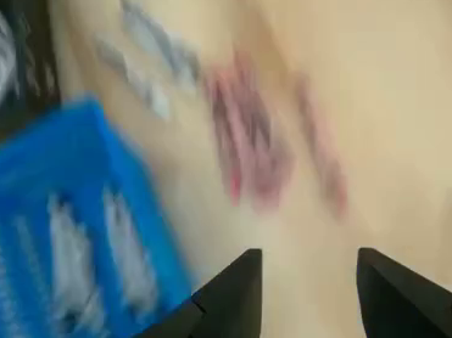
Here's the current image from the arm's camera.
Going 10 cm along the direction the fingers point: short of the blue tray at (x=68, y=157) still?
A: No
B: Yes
B
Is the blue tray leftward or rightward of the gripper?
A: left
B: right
A
